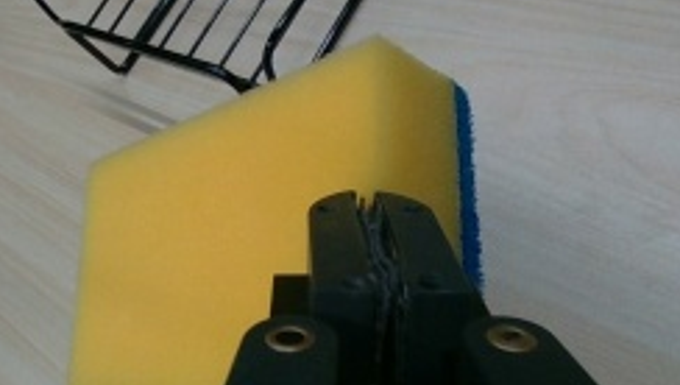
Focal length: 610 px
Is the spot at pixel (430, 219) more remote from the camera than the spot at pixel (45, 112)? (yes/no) No.
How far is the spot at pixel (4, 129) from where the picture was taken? 12.6 inches.
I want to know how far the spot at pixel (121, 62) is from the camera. 12.1 inches.
